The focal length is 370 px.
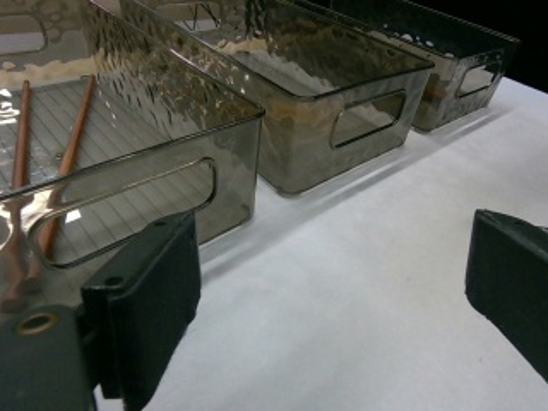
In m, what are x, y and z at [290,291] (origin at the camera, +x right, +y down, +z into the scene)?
(0.009, 0.048, 0.205)

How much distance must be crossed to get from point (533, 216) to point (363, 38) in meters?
0.21

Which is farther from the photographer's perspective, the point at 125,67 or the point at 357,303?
the point at 125,67

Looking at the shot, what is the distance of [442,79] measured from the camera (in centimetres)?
32.6

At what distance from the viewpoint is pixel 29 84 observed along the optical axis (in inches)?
13.62

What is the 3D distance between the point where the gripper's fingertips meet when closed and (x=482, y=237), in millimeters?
41

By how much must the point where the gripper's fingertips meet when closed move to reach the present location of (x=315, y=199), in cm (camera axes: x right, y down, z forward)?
(1.2, -1.2, 15.6)

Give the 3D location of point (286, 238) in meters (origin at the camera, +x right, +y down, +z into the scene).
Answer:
(0.009, 0.021, 0.236)

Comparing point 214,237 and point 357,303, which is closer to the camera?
point 357,303

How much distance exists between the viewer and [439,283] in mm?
217

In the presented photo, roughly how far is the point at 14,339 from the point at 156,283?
0.92 inches

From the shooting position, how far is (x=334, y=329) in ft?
0.62

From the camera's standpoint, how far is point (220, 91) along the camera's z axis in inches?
8.80

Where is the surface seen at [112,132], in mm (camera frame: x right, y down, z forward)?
(-128, -58, 306)

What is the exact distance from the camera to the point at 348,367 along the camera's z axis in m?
0.17

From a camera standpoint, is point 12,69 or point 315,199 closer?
point 315,199

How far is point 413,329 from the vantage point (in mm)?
192

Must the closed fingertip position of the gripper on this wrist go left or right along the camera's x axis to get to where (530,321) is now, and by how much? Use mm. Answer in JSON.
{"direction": "right", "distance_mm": 34}

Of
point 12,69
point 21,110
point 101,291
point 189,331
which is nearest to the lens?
point 101,291

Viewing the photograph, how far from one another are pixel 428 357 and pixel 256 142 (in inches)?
5.64

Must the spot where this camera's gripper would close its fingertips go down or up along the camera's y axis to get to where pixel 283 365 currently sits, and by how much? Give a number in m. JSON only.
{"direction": "down", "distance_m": 0.067}

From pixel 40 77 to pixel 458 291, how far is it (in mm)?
391

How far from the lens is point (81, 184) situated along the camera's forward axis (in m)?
0.15

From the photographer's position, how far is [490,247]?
0.274 feet

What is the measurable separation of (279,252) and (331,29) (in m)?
0.25

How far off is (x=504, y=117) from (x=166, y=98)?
0.37 meters

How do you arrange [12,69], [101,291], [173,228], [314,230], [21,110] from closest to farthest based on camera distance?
1. [101,291]
2. [173,228]
3. [314,230]
4. [21,110]
5. [12,69]
